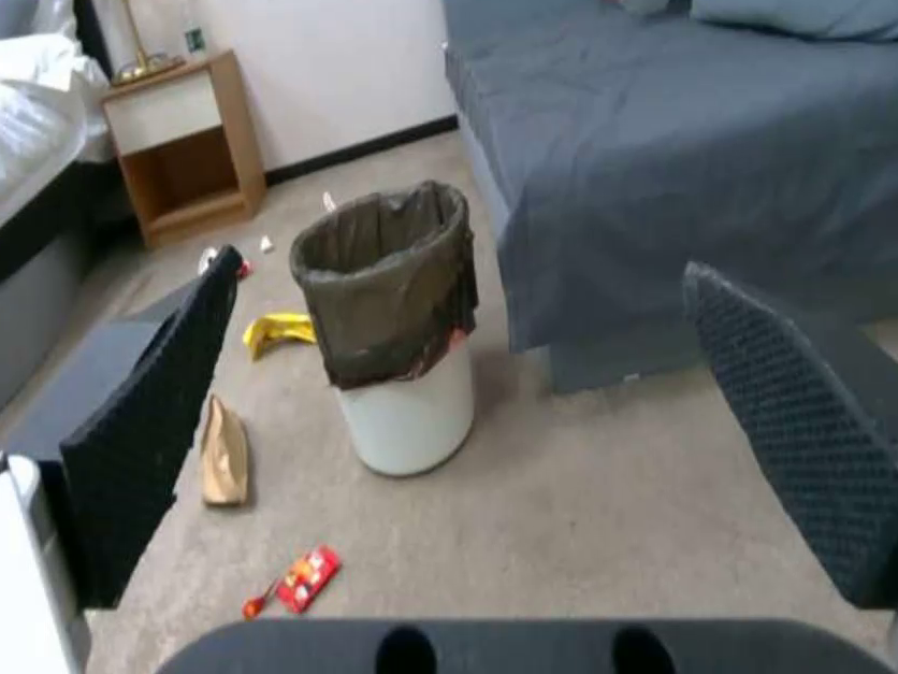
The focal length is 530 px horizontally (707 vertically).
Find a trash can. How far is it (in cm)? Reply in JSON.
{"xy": [385, 269], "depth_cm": 61.6}
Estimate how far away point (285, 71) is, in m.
1.95
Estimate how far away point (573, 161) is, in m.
0.66
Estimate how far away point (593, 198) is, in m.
0.66
